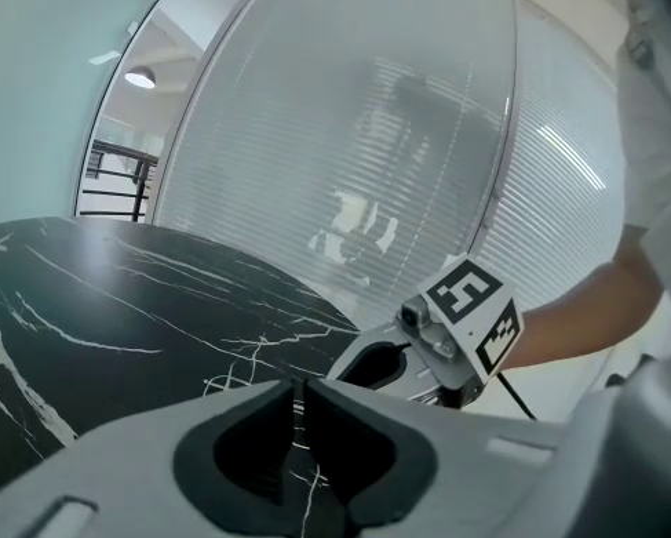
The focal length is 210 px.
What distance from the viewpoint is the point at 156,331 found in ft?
0.56

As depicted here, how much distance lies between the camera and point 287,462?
12.2 centimetres

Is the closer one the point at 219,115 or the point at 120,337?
the point at 120,337

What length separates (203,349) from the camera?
188 mm

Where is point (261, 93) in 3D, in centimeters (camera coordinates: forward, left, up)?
(57.5, 23.1, 61.6)

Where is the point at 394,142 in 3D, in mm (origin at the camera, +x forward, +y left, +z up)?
(575, -184, 373)

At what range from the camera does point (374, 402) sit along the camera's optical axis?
0.08 meters

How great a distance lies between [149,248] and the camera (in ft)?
1.08

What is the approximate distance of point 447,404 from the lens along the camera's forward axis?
0.15m

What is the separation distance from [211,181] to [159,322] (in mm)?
619

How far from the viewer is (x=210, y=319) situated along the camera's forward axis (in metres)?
0.24

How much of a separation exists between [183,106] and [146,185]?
1.51 meters

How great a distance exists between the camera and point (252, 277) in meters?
0.44

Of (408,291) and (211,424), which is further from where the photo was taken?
(408,291)

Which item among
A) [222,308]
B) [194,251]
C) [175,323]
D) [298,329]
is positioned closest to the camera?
[175,323]

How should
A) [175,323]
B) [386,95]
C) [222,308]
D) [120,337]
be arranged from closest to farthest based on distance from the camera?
[120,337] → [175,323] → [222,308] → [386,95]

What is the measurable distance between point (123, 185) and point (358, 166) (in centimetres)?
217.5

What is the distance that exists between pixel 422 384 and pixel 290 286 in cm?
39.5

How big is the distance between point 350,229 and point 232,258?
1.129 ft

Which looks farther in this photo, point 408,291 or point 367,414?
point 408,291

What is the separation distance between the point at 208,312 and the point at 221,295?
6.0cm

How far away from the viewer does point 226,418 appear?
5.7 centimetres

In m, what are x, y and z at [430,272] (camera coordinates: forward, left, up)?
(0.612, -0.285, -0.008)
